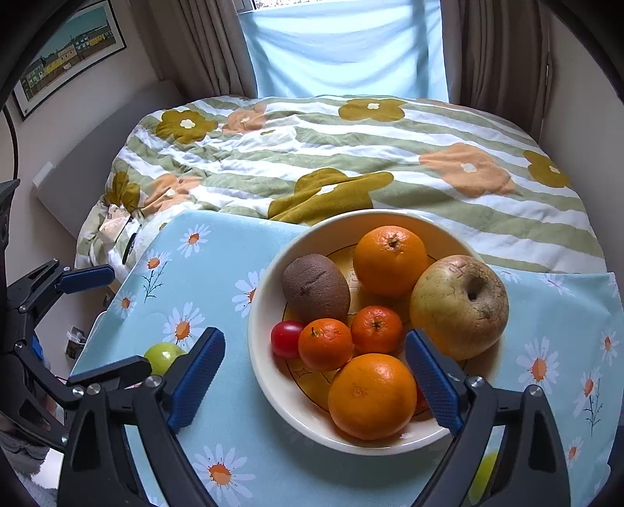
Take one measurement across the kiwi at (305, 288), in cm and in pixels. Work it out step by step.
True size ≈ 5.1 cm
Opposite edges: (282, 290), (348, 287)
Size in the image = sqrt((348 - 282)^2 + (290 - 287)^2) = 66 px
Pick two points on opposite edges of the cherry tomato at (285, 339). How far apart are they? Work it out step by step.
True size ≈ 2.9 cm
Opposite edges: (282, 358), (290, 320)
Size in the image = sqrt((290 - 282)^2 + (358 - 320)^2) = 39 px
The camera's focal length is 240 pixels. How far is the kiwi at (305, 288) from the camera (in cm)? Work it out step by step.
Distance = focal length * true size / size in the image = 240 * 5.1 / 66 = 18.5 cm
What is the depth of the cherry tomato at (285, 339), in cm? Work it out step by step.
Distance = focal length * true size / size in the image = 240 * 2.9 / 39 = 17.8 cm
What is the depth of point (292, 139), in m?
0.74
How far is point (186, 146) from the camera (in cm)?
84.0
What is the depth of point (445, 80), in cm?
83.8
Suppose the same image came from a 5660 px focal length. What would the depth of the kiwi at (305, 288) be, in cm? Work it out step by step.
Distance = focal length * true size / size in the image = 5660 * 5.1 / 66 = 437.4 cm
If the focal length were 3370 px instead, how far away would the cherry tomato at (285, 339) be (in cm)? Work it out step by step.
Distance = focal length * true size / size in the image = 3370 * 2.9 / 39 = 250.6 cm
